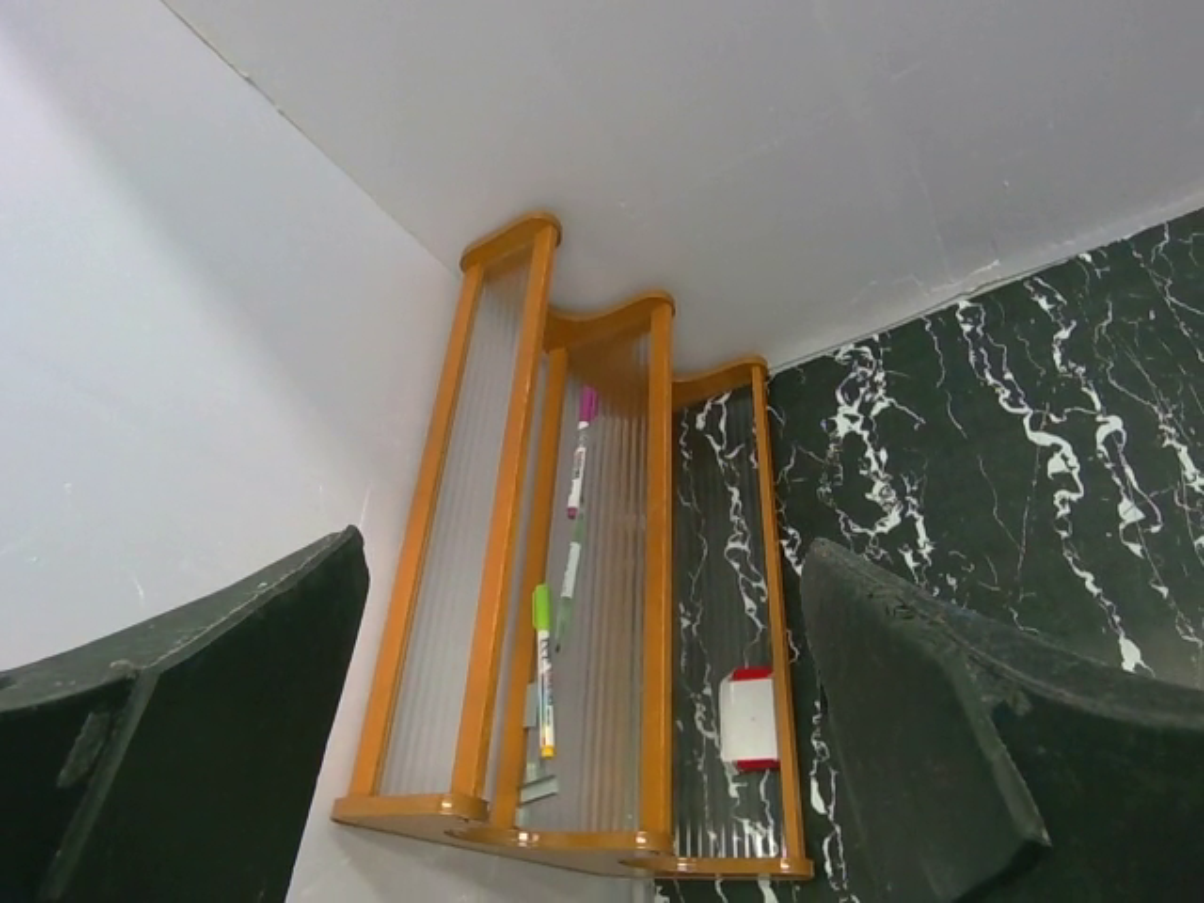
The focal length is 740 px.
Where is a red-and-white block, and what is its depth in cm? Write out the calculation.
Location: (745, 691)
Edge pixels: (745, 668), (750, 769)
Size in the image = √((750 − 745)² + (769 − 668)²) = 101 px
Real size ≈ 8.0 cm
Distance = focal length × real size ÷ size in the image = 740 × 8.0 ÷ 101 = 58.6 cm
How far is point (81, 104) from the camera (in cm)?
43.2
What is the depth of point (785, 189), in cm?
64.3
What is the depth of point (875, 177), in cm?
63.2
